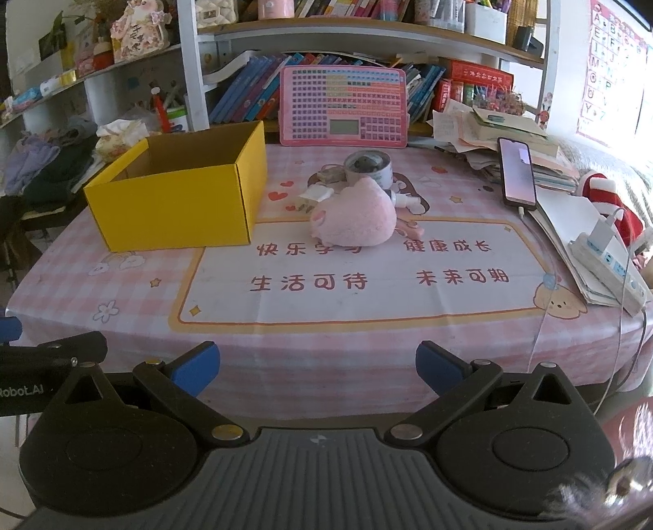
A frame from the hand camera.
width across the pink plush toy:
10.1 cm
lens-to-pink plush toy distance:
35.7 cm
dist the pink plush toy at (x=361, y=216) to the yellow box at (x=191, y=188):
21.1 cm
